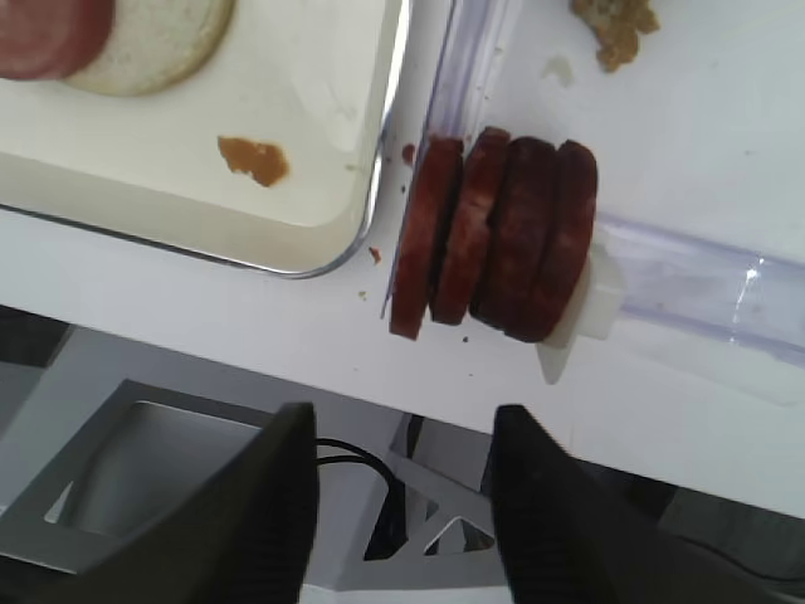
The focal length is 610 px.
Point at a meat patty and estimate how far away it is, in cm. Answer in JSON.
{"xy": [484, 169], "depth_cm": 16.1}
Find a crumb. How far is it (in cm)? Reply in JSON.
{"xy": [409, 150], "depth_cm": 21.2}
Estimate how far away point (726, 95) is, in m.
0.19
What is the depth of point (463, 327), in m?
0.24
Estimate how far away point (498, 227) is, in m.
0.16
